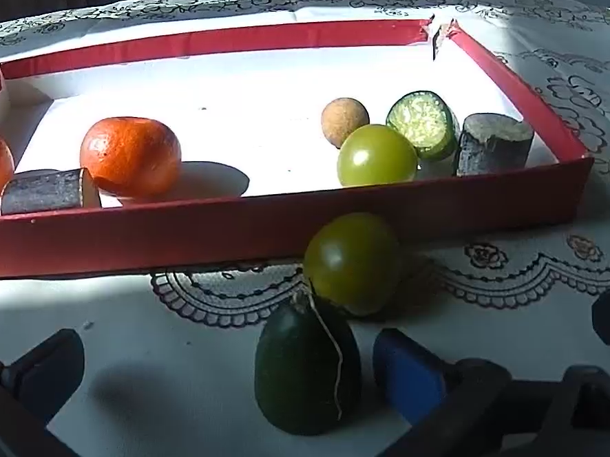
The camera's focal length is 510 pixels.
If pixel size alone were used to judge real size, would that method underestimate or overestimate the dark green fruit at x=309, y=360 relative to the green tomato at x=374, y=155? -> overestimate
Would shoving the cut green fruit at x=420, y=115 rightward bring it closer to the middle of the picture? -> no
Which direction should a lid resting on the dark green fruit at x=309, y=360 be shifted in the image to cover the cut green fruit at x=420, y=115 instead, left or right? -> right
